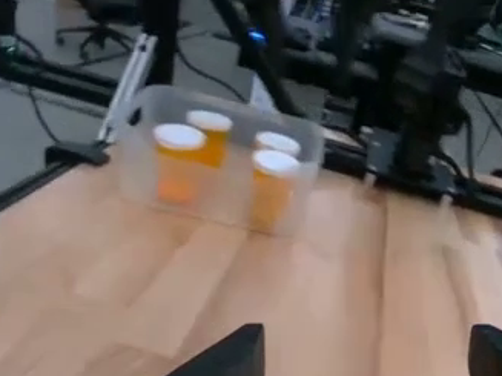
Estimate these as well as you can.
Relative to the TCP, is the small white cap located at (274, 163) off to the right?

nope

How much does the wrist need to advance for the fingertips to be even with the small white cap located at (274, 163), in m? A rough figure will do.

0.37 m

